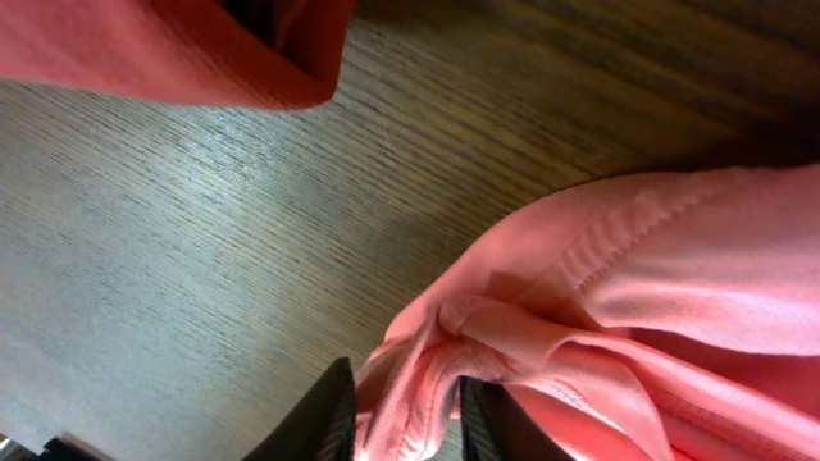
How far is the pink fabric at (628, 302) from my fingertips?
Distance is 5.0cm.

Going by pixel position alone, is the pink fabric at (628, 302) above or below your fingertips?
The pink fabric at (628, 302) appears above the fingertips in the picture.

